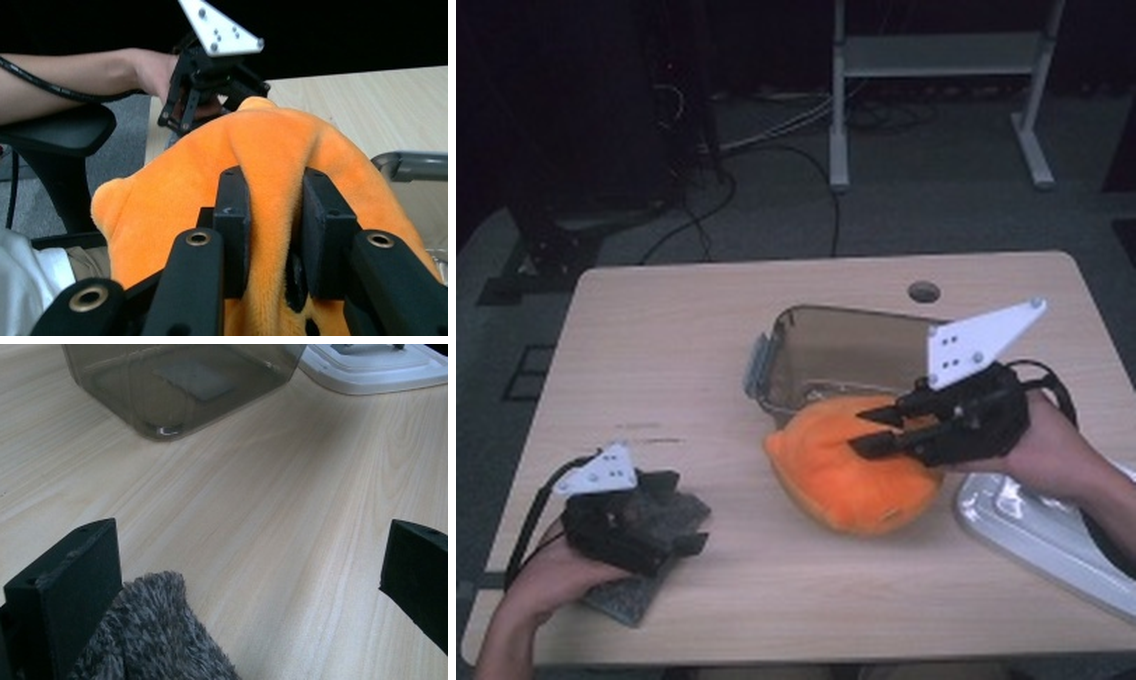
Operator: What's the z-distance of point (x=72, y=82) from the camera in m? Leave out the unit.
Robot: 0.380
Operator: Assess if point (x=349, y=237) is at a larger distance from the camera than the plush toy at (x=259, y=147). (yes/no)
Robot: no
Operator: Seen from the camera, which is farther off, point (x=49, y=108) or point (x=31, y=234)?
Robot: point (x=31, y=234)
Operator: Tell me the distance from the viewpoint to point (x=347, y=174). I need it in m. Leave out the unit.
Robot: 0.121
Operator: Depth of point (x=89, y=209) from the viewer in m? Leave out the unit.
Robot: 0.583
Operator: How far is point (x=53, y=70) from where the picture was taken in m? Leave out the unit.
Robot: 0.376
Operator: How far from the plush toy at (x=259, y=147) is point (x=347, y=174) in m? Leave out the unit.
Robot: 0.040
